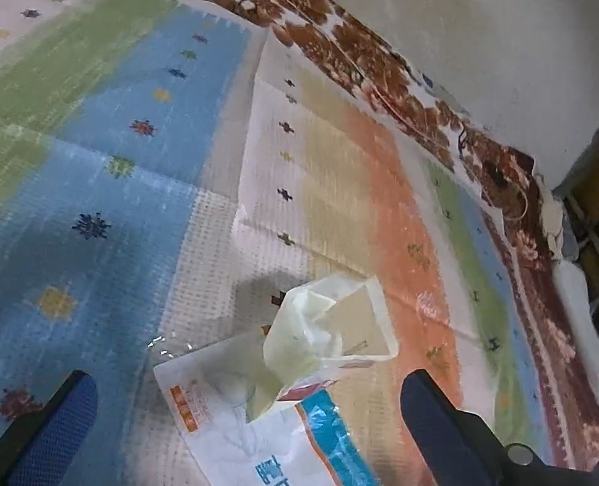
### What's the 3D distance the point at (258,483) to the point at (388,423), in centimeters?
roughly 12.6cm

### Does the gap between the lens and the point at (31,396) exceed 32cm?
Nope

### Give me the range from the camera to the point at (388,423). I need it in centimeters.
Roughly 26.6cm from the viewpoint.

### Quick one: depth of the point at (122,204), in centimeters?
Looks like 23.2cm.

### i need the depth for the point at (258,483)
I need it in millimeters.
The depth is 180mm.

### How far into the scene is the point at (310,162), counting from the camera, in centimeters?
40.9cm or so.

